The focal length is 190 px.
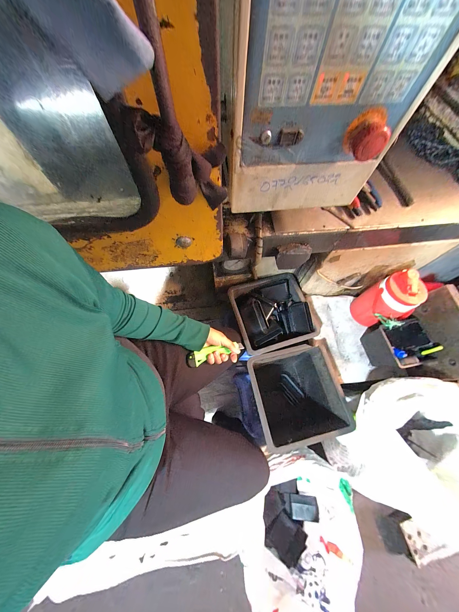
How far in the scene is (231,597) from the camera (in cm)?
72.9

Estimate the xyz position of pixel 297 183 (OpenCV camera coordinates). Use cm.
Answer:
(11.0, -19.9, 31.5)

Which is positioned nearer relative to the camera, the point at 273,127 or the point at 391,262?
the point at 273,127

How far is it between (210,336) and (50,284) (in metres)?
0.373

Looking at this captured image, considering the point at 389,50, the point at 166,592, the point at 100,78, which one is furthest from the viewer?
the point at 166,592

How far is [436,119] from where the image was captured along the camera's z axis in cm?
60.2

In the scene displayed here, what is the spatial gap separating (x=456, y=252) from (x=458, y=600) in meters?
1.317

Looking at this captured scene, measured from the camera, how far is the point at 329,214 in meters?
0.465

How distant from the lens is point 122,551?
0.787 meters

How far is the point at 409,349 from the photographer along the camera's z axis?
604 mm

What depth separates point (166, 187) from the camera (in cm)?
26.8

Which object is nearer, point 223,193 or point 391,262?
point 223,193

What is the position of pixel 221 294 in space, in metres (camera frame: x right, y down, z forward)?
(-0.040, -0.054, 0.908)

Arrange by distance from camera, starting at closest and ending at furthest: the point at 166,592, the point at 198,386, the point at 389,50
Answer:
the point at 389,50 → the point at 198,386 → the point at 166,592

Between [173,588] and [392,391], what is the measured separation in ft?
3.631

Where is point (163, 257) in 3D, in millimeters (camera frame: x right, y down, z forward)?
(-137, -101, 405)

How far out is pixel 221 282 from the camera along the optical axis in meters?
0.750

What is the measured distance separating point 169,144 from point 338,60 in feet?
0.656

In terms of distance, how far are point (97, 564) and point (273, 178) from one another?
4.673 feet

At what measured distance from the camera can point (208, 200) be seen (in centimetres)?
29.1

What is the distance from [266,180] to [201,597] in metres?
1.385

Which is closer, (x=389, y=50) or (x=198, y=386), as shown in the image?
(x=389, y=50)

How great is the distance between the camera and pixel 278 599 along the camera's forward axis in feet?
1.776
